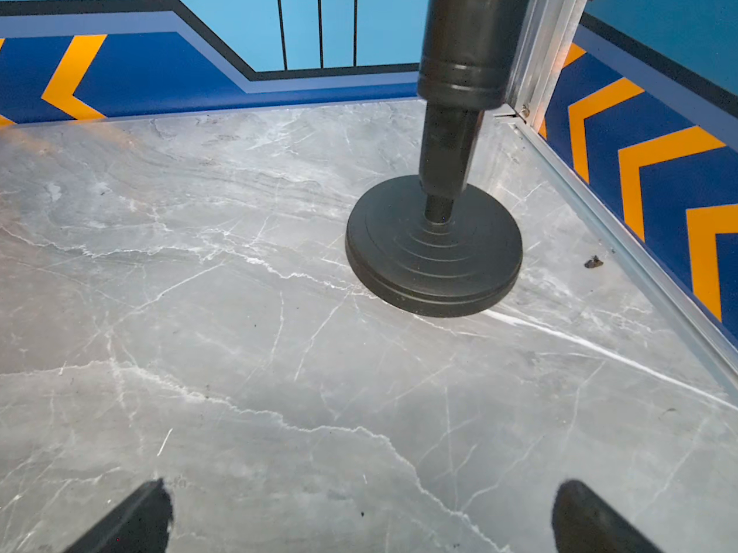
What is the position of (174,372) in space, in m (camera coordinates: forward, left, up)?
(0.197, 0.099, -0.045)

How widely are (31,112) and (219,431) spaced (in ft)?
1.28

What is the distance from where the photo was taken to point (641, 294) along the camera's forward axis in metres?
0.25

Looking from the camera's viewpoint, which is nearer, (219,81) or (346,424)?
(346,424)

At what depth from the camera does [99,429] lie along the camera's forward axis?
0.581ft

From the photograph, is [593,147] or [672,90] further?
[593,147]

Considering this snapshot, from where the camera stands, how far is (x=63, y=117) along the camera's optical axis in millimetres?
386

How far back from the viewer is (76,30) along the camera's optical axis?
1.133 ft

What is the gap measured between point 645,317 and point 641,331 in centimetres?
1.2

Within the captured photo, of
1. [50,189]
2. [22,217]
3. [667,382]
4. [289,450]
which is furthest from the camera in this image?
[50,189]

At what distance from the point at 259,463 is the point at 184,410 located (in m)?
0.05

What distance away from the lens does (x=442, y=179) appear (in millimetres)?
204

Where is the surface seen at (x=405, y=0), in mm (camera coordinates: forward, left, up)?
(389, -36, 252)

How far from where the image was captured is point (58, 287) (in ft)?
0.75

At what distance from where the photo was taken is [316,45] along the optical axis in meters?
0.40

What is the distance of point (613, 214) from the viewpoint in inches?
14.73

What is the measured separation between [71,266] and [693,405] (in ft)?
1.17

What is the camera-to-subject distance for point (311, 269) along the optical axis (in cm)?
24.7

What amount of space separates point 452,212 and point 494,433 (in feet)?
0.43

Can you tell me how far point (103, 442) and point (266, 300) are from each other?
9.9cm

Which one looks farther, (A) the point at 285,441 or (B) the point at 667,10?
(B) the point at 667,10

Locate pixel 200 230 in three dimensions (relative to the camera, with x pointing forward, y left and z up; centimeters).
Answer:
(26.6, 11.5, 2.9)

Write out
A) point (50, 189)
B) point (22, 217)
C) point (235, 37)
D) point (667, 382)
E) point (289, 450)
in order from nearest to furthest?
point (289, 450) < point (667, 382) < point (22, 217) < point (50, 189) < point (235, 37)
